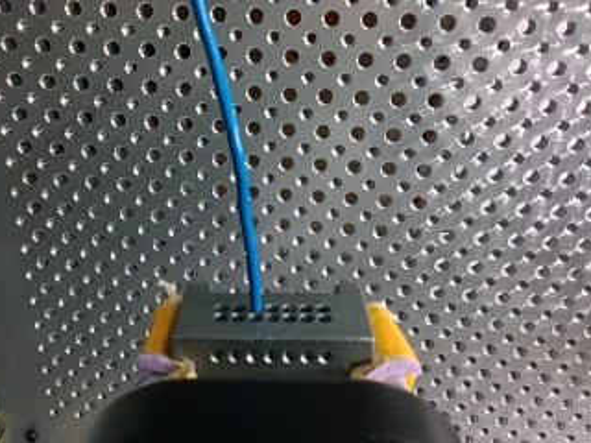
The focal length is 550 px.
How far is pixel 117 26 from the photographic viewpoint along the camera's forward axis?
1.005 ft

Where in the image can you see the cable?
(241, 157)

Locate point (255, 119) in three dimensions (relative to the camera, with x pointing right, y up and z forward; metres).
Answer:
(-0.023, 0.059, 0.323)

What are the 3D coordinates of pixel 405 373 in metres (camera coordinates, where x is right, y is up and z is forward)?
(0.023, -0.032, 0.116)

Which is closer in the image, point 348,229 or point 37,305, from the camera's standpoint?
point 348,229

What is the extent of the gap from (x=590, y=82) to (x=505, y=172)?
0.062 metres

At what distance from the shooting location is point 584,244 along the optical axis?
1.135 ft

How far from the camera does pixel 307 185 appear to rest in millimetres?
337

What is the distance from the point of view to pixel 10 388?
413 millimetres

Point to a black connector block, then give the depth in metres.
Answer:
(270, 323), 0.116 metres

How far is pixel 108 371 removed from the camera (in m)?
0.401

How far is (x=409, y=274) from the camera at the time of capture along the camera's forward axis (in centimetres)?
35.8

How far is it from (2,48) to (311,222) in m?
0.206

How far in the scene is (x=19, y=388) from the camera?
413 millimetres

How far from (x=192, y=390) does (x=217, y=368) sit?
0.036 meters

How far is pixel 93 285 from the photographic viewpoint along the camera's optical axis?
37.3cm

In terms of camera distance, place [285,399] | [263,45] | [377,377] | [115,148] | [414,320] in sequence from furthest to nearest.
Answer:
[414,320] → [115,148] → [263,45] → [377,377] → [285,399]

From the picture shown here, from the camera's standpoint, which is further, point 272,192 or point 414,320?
point 414,320

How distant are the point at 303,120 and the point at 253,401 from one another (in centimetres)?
25.9
